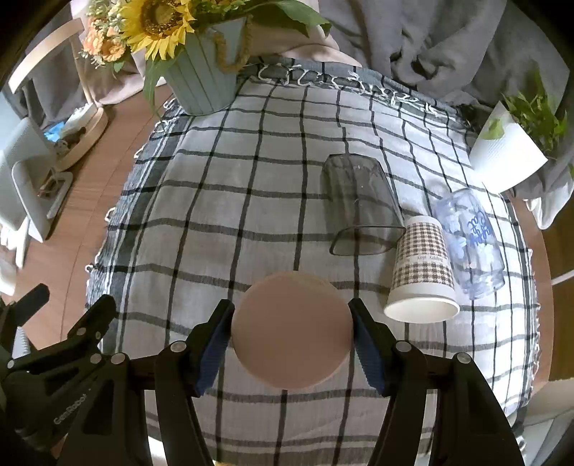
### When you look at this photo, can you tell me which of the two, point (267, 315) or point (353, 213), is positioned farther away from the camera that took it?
point (353, 213)

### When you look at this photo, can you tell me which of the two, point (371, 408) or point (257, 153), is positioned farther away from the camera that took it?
point (257, 153)

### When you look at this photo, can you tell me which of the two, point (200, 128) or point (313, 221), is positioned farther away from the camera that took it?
point (200, 128)

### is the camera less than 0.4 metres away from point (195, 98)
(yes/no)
yes

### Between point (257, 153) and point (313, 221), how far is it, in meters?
0.118 metres

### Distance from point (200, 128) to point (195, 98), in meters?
0.052 metres

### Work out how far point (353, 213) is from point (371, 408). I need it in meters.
0.187 metres

